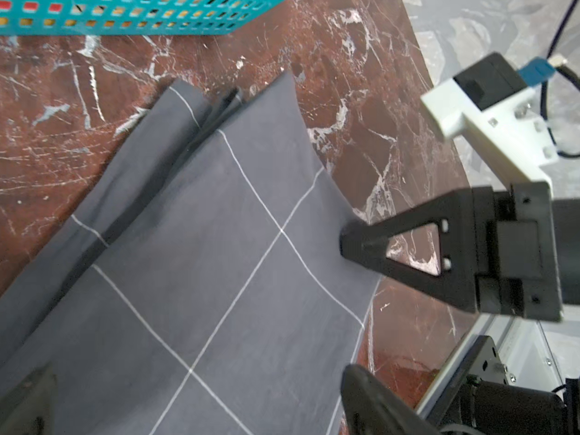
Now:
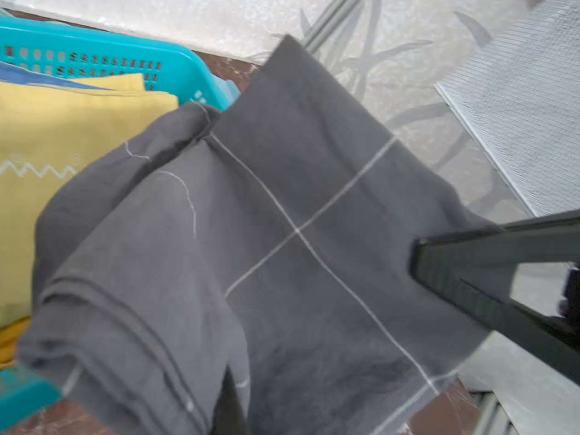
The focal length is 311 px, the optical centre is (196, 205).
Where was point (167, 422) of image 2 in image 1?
moved
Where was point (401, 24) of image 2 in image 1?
out of view
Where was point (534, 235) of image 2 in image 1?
moved
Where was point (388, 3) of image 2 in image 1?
out of view
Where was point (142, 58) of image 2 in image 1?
out of view
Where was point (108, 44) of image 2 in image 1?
out of view
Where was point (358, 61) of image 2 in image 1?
out of view
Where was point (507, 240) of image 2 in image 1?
moved
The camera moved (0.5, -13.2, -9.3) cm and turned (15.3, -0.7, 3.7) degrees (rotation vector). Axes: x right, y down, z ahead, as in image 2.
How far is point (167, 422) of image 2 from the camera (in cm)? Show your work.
Match in image 1: it moved, so can't triangulate
Estimated depth ≈ 6.2 cm
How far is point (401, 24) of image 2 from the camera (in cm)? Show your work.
Match in image 1: out of view, so can't triangulate
Estimated depth ≈ 59.6 cm
